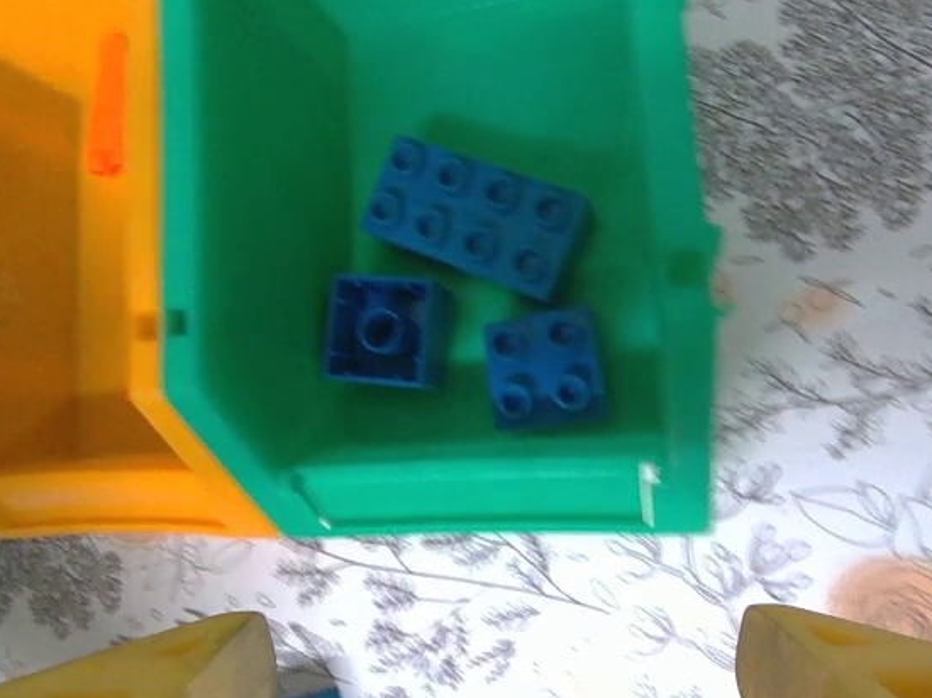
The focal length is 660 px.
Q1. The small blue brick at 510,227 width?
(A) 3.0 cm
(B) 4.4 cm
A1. (A)

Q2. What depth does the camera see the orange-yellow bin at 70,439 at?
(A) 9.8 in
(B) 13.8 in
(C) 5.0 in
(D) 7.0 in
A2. (A)

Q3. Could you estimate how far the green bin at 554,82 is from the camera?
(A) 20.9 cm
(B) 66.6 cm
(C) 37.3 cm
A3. (A)

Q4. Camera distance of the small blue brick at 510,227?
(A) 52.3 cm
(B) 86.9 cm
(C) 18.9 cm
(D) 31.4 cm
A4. (C)

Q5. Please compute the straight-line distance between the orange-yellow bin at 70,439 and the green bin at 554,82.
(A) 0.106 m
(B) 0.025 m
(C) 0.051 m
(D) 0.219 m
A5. (D)

